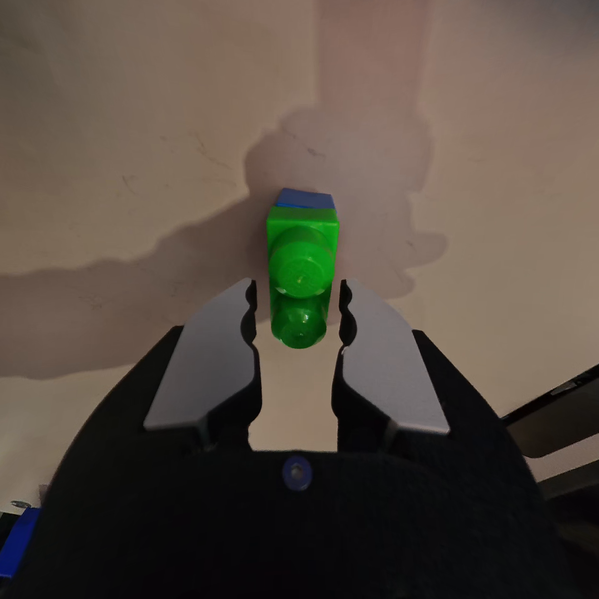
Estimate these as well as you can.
Is it the surface at (x=509, y=276) or the green block at (x=303, y=259) that's closer to the camera? -> green block at (x=303, y=259)
Depth-wise, the surface at (x=574, y=409) or the surface at (x=401, y=401): which comes first? -> surface at (x=401, y=401)
Which object lies further away from the lens, the surface at (x=455, y=353) or the surface at (x=49, y=375)? -> surface at (x=49, y=375)
distance from camera to the surface at (x=323, y=163), in mm? -> 149
Distance of the surface at (x=491, y=535) from the lens, in mm? -> 42
